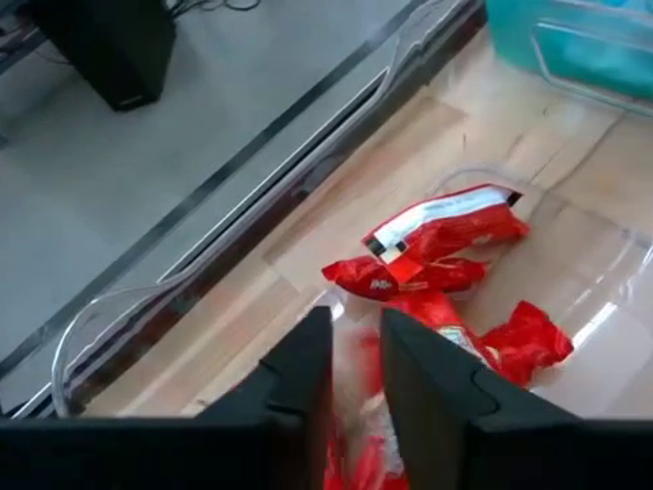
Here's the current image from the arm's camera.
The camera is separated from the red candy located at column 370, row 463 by 18.6 cm.
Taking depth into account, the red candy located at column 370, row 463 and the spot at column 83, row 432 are 17.5 cm apart.
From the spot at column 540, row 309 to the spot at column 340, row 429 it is 11.7 cm.
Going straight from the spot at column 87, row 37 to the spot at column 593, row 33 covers 204.9 cm.
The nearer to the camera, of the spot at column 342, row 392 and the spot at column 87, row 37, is the spot at column 342, row 392.
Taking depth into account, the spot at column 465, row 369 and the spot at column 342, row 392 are 16.6 cm apart.
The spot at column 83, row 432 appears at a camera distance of 3.4 cm.
